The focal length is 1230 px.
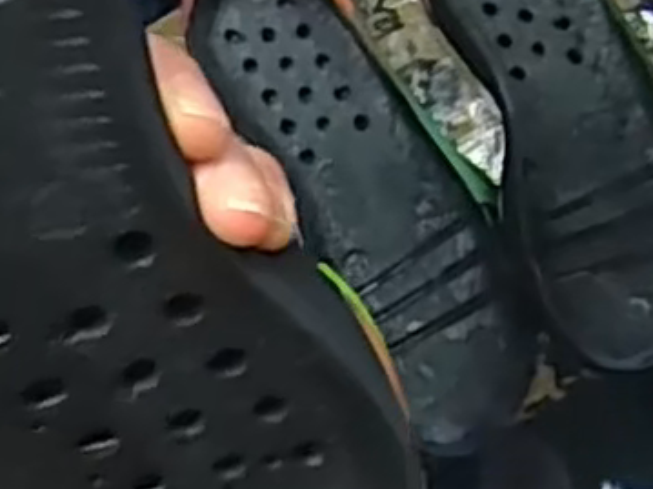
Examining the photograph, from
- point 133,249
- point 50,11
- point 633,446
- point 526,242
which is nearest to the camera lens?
point 50,11

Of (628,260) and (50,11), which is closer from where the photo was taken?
(50,11)

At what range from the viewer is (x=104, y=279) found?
0.228 metres

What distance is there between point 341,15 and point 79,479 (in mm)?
339

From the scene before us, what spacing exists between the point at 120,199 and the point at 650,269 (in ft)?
1.132

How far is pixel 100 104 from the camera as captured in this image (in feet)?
0.686

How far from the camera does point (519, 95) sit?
518mm

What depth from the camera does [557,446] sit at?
1.221 m

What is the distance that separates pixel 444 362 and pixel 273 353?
0.304m

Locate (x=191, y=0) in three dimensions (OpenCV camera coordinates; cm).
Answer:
(-5.7, -10.6, 54.0)

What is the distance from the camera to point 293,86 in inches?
21.95

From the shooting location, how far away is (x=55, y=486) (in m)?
0.252

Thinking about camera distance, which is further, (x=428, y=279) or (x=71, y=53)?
(x=428, y=279)

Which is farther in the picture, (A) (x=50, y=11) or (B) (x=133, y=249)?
(B) (x=133, y=249)

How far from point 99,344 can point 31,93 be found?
5.2cm

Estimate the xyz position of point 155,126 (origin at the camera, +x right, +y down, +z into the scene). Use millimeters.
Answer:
(-28, -20, 208)

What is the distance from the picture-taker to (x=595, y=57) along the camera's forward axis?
0.532m

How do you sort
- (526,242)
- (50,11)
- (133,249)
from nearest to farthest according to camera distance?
(50,11), (133,249), (526,242)

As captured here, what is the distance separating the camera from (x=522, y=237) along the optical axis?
0.505 metres

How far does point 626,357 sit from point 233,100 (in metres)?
0.207

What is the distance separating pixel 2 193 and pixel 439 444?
1.158 feet

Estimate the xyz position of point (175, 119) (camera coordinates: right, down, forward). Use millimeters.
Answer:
(-25, -21, 208)

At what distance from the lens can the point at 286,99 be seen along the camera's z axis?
1.828 feet
